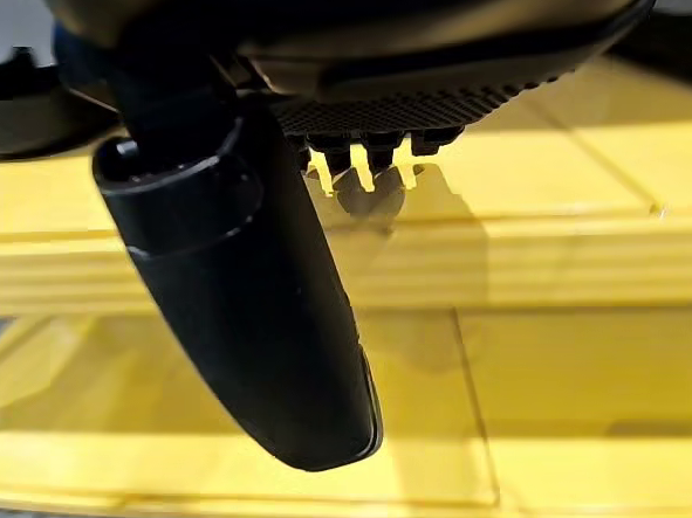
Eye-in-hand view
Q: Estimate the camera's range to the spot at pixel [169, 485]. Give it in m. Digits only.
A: 0.414
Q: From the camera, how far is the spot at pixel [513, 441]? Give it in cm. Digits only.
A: 41.4
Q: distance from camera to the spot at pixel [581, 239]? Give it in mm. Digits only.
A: 117
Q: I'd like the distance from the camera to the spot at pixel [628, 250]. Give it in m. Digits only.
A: 0.117
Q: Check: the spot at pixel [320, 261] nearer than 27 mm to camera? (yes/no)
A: No.
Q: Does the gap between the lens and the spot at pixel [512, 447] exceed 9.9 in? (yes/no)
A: Yes.
